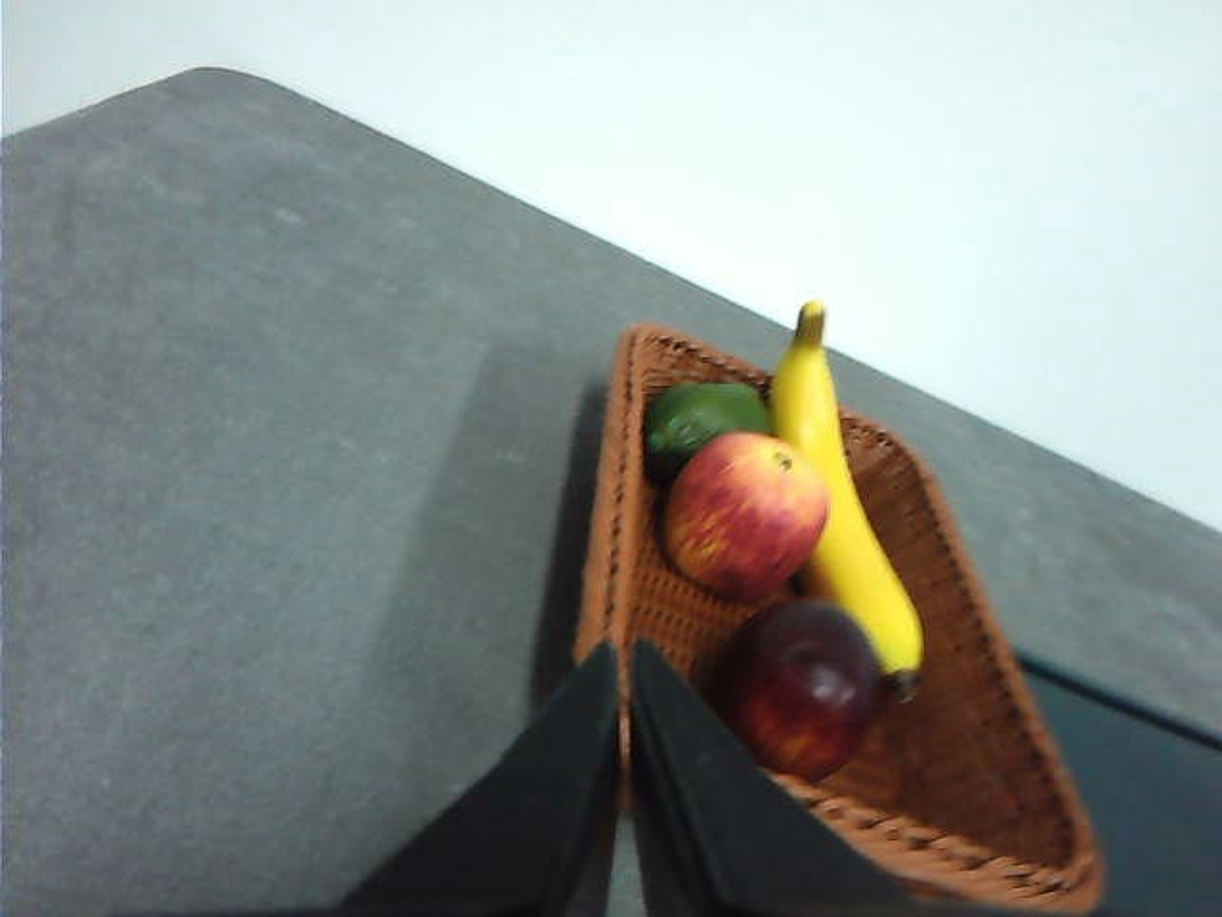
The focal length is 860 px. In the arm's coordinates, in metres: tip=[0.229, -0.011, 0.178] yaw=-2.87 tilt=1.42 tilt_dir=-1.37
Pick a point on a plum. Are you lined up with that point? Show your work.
Plum: at (802, 684)
Spot straight below the gripper: below the image
Offset right in the image ≈ 0.107 m
Offset up in the image ≈ 0.128 m
Image right, in the arm's axes = (cos(yaw), sin(yaw)) = (cos(-2.87), sin(-2.87)) = (-0.963, -0.268)
Image up, in the arm's axes = (-sin(yaw), cos(yaw)) = (0.268, -0.963)
Move = offset right × image right + offset up × image up = 0.107 × (-0.963, -0.268) + 0.128 × (0.268, -0.963) = (-0.069, -0.152) m
New position = tip + move = (0.229, -0.011) + (-0.069, -0.152) = (0.160, -0.163) m
Length of the move = √((-0.069)² + (-0.152)²) = 0.167 m
Lined up (within 0.02 m)? 0.167 ≥ 0.02, so no
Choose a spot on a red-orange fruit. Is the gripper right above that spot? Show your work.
Red-orange fruit: at (743, 512)
Spot straight below the gripper: below the image
Offset right in the image ≈ 0.091 m
Offset up in the image ≈ 0.211 m
Image right, in the arm's axes = (cos(yaw), sin(yaw)) = (cos(-2.87), sin(-2.87)) = (-0.963, -0.268)
Image up, in the arm's axes = (-sin(yaw), cos(yaw)) = (0.268, -0.963)
Move = offset right × image right + offset up × image up = 0.091 × (-0.963, -0.268) + 0.211 × (0.268, -0.963) = (-0.031, -0.228) m
New position = tip + move = (0.229, -0.011) + (-0.031, -0.228) = (0.198, -0.239) m
Length of the move = √((-0.031)² + (-0.228)²) = 0.230 m
Lined up (within 0.02 m)? 0.230 ≥ 0.02, so no
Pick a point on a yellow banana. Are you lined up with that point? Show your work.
Yellow banana: at (841, 518)
Spot straight below the gripper: below the image
Offset right in the image ≈ 0.156 m
Offset up in the image ≈ 0.258 m
Image right, in the arm's axes = (cos(yaw), sin(yaw)) = (cos(-2.87), sin(-2.87)) = (-0.963, -0.268)
Image up, in the arm's axes = (-sin(yaw), cos(yaw)) = (0.268, -0.963)
Move = offset right × image right + offset up × image up = 0.156 × (-0.963, -0.268) + 0.258 × (0.268, -0.963) = (-0.081, -0.290) m
New position = tip + move = (0.229, -0.011) + (-0.081, -0.290) = (0.148, -0.301) m
Length of the move = √((-0.081)² + (-0.290)²) = 0.301 m
Lined up (within 0.02 m)? 0.301 ≥ 0.02, so no
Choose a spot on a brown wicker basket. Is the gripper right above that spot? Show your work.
Brown wicker basket: at (602, 518)
Spot straight below the gripper: below the image
Offset right in the image ≈ 0.028 m
Offset up in the image ≈ 0.173 m
Image right, in the arm's axes = (cos(yaw), sin(yaw)) = (cos(-2.87), sin(-2.87)) = (-0.963, -0.268)
Image up, in the arm's axes = (-sin(yaw), cos(yaw)) = (0.268, -0.963)
Move = offset right × image right + offset up × image up = 0.028 × (-0.963, -0.268) + 0.173 × (0.268, -0.963) = (0.019, -0.174) m
New position = tip + move = (0.229, -0.011) + (0.019, -0.174) = (0.248, -0.185) m
Length of the move = √(0.019² + (-0.174)²) = 0.175 m
Lined up (within 0.02 m)? 0.175 ≥ 0.02, so no
